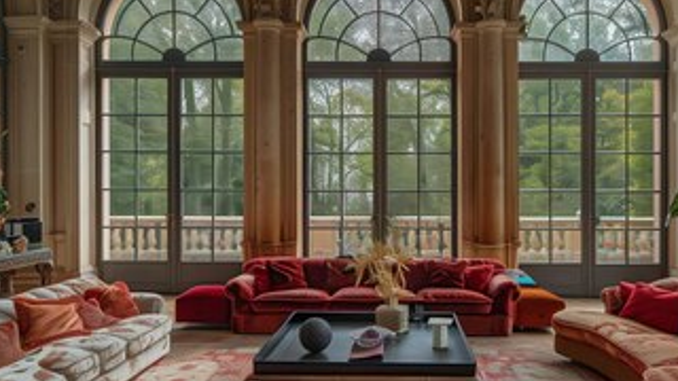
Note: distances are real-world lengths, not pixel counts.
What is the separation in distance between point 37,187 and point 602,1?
743 cm

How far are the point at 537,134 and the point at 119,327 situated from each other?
5.32 m

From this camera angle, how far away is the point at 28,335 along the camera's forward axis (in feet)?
13.1

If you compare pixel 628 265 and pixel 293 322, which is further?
pixel 628 265

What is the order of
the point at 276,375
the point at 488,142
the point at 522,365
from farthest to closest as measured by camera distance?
the point at 488,142
the point at 522,365
the point at 276,375

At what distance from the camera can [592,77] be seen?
701 centimetres

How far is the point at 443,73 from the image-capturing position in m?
7.17

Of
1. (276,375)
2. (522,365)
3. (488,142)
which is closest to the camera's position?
(276,375)

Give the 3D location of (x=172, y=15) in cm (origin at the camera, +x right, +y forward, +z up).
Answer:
(-215, 757, 230)

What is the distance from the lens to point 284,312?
5621mm

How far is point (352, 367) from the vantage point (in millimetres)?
3454

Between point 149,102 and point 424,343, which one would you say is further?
point 149,102

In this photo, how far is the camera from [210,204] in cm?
749

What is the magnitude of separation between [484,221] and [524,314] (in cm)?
151

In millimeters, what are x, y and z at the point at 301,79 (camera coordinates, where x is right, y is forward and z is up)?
(-451, 7352, 1448)

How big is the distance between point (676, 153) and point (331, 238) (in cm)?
452

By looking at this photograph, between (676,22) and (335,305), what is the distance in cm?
542

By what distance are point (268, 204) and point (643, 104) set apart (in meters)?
4.99

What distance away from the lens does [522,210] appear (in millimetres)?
7075

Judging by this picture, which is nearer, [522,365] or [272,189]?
[522,365]

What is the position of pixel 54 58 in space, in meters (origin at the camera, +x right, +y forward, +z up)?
(-3.46, 7.18, 1.62)

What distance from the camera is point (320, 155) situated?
7.36 meters

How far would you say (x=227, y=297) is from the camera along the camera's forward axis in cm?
573
